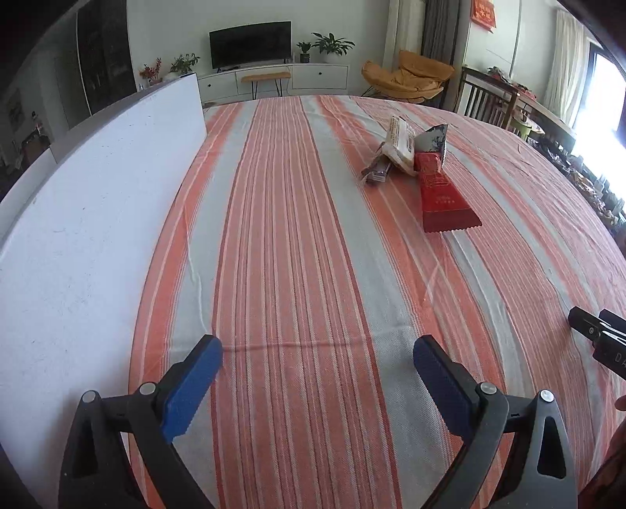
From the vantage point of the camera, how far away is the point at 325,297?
133 mm

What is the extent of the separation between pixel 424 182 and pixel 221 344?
0.596 ft

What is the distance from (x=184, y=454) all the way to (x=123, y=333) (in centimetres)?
7.3

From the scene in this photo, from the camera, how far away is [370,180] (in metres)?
0.205

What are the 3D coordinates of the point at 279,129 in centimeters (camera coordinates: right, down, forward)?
(-4.8, -18.7, 28.1)

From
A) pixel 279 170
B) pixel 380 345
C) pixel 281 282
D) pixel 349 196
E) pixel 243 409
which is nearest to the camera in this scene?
pixel 243 409

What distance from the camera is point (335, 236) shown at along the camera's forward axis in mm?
162

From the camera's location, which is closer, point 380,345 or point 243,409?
point 243,409

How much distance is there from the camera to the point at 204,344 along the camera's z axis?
97 millimetres

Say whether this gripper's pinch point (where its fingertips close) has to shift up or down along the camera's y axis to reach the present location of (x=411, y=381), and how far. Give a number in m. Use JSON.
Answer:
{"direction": "down", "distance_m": 0.021}

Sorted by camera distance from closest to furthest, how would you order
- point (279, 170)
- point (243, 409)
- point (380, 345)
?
point (243, 409) → point (380, 345) → point (279, 170)

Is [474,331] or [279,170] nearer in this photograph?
[474,331]

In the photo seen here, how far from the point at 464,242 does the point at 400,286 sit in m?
0.078

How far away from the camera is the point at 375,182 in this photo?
20.4cm

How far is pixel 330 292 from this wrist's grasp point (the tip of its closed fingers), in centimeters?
2.3

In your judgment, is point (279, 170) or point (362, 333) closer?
point (362, 333)

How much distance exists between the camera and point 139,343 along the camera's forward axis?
0.109m

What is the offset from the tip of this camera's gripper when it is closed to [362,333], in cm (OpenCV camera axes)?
(2.5, -0.1, -0.9)

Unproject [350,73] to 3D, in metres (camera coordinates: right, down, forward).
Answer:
(0.377, -2.101, 1.946)

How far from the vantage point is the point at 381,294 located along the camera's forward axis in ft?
0.443

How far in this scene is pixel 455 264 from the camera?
0.151m

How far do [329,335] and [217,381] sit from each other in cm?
6.2

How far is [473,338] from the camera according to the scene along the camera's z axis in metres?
0.117

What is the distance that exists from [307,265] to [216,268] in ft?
0.189

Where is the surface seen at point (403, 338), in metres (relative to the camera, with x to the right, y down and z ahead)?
(0.047, 0.037, 0.119)

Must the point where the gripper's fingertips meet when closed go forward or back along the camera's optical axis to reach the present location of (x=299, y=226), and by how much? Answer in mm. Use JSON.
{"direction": "forward", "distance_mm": 36}

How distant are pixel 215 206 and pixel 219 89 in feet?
8.683
